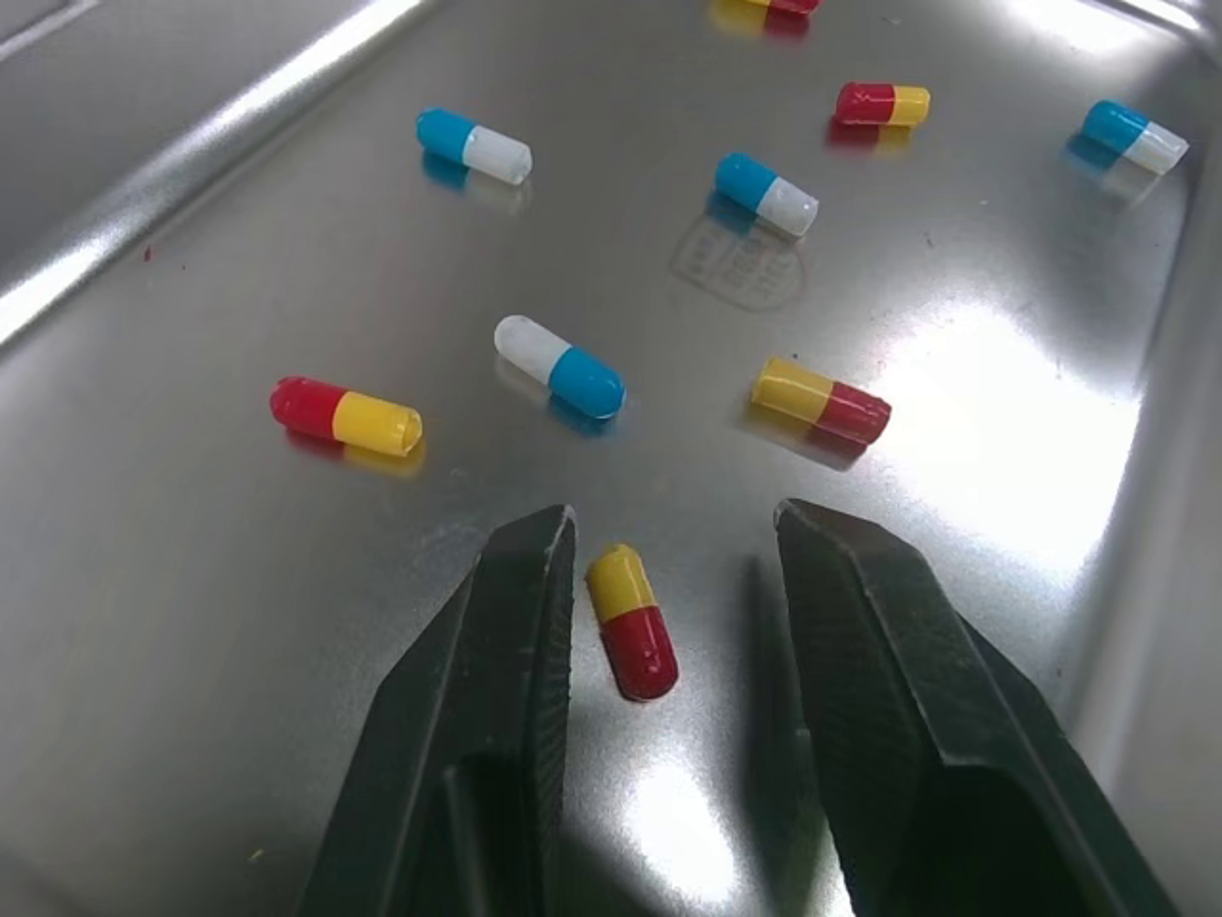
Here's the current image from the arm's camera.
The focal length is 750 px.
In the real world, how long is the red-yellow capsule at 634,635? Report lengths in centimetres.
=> 2.0 centimetres.
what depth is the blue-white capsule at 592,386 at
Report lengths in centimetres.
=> 11.2 centimetres.
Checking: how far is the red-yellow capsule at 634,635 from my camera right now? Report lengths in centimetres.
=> 9.7 centimetres.
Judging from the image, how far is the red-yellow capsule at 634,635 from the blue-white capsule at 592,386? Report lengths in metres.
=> 0.037 metres.
